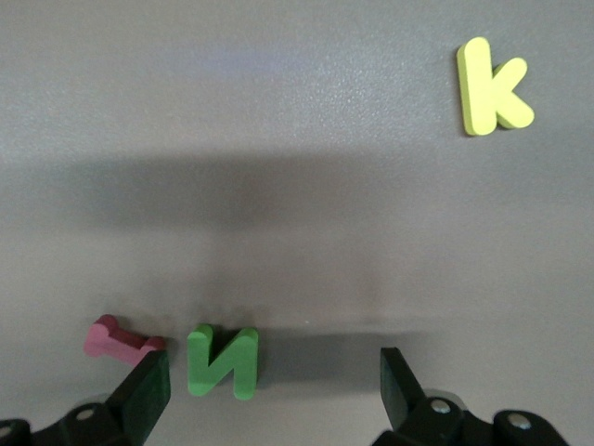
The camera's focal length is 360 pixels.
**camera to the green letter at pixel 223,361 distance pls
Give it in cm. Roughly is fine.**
15 centimeters

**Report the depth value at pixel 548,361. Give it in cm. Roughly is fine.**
16 centimeters

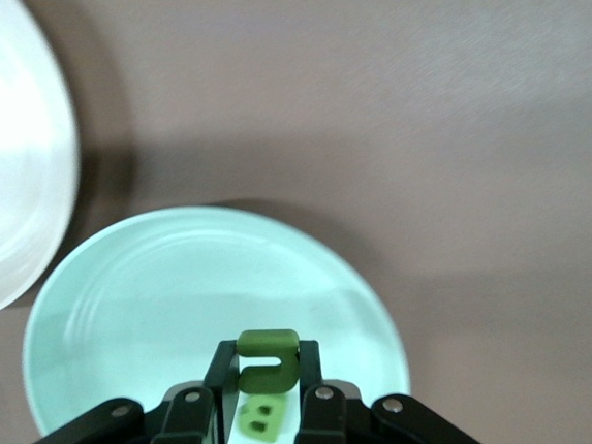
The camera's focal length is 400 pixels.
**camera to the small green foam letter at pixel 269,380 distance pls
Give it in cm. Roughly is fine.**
15 centimeters

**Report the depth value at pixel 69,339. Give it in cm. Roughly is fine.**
22 centimeters

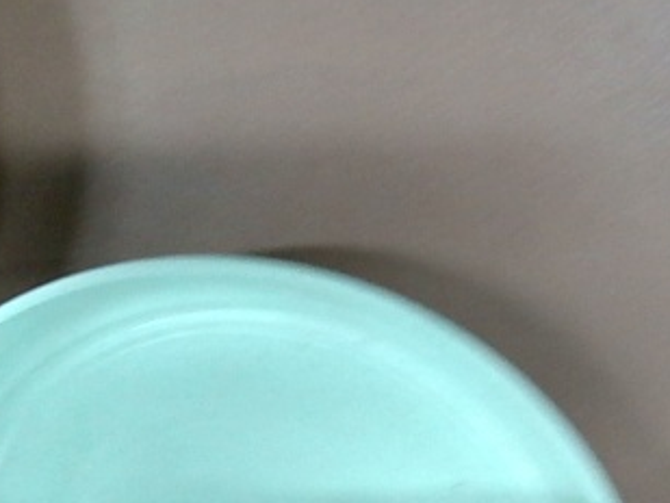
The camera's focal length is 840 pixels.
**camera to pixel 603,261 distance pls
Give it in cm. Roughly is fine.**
20 centimeters

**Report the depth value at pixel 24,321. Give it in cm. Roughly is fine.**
20 centimeters

